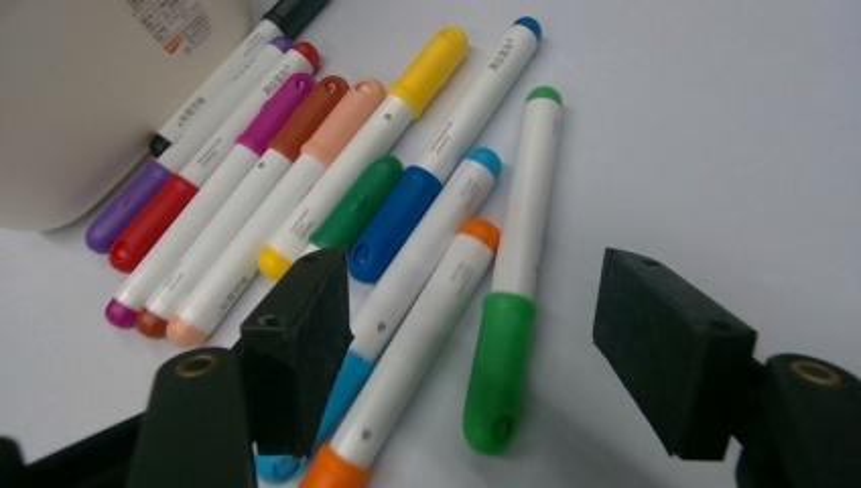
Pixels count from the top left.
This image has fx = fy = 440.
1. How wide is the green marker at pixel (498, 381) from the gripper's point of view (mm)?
It measures about 15mm.
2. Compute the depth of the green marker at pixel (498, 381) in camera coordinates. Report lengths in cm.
The depth is 13cm.
